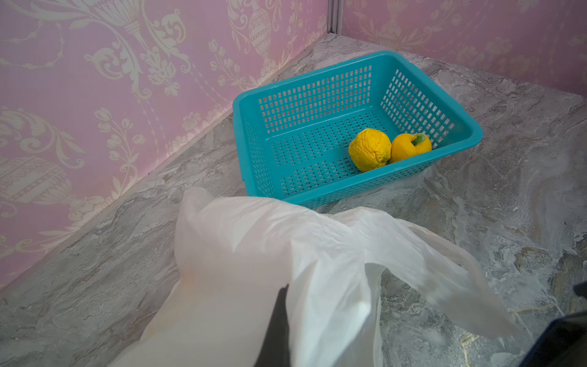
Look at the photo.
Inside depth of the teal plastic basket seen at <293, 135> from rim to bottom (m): 0.10
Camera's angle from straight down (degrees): 33
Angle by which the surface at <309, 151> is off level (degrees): 1
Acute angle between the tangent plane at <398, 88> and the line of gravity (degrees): 12
